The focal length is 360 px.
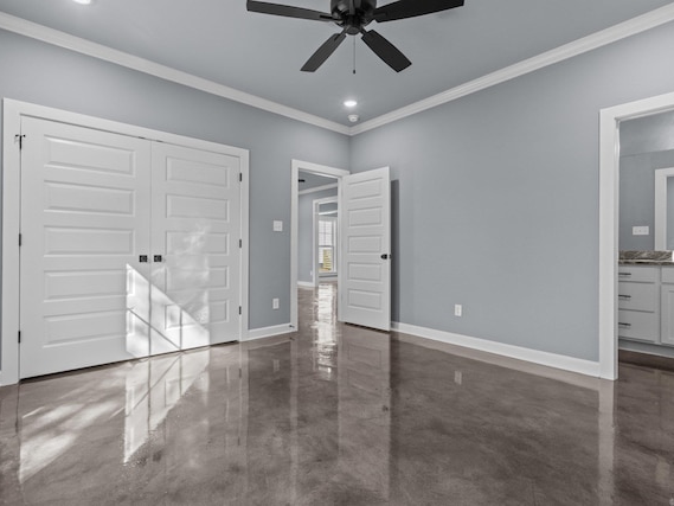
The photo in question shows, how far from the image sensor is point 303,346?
4004 millimetres

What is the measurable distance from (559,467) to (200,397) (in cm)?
221

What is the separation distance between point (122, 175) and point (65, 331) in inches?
57.0

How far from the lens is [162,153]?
3584 millimetres

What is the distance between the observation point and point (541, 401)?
8.58ft

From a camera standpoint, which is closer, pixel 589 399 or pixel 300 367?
pixel 589 399

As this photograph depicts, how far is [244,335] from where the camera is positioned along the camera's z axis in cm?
419

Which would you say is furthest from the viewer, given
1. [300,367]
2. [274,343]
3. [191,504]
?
[274,343]

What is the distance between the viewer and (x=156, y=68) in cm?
352

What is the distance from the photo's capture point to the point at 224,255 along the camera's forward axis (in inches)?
159

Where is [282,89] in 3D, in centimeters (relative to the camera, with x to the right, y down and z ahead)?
(-61, -183, 406)

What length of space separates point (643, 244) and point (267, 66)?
4646 mm

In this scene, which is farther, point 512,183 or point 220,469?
point 512,183

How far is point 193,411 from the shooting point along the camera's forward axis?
2360mm

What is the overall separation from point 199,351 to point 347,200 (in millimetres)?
2771

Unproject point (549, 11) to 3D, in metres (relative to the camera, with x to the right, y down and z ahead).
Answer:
(1.59, -1.82, 2.79)

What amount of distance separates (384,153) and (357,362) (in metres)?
2.84

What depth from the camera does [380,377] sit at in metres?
3.06

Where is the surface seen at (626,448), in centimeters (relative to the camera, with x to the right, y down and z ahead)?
(154, 104, 199)

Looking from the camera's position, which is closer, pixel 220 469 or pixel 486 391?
pixel 220 469

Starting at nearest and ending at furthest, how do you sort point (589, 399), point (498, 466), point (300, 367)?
1. point (498, 466)
2. point (589, 399)
3. point (300, 367)

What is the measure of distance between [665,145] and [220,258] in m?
5.00

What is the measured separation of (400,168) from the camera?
477 centimetres
